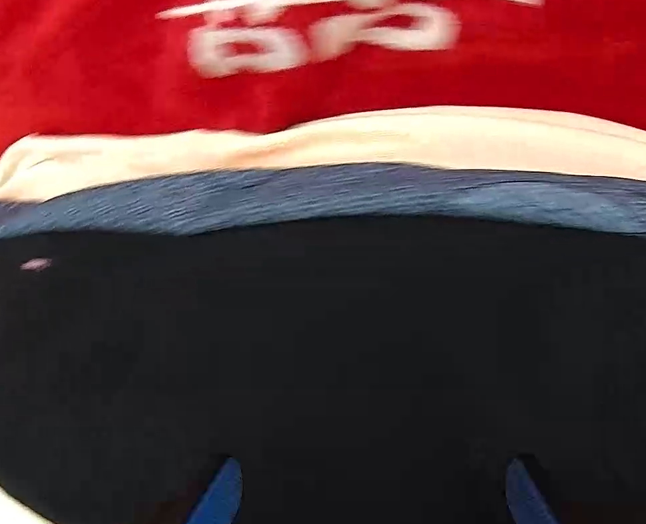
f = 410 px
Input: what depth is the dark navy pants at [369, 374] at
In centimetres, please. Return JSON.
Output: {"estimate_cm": 14.7}
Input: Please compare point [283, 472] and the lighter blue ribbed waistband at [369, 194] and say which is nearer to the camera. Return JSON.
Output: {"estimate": "point [283, 472]"}
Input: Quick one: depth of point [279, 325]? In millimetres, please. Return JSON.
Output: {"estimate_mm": 168}
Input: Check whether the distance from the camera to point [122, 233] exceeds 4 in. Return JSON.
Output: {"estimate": true}
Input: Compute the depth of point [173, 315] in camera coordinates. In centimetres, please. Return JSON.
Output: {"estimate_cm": 18.4}
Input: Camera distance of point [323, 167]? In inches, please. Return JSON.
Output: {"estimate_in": 8.0}
